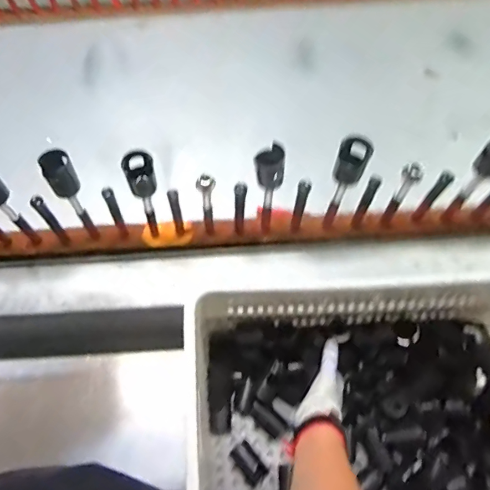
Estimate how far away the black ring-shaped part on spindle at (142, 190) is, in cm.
66.7
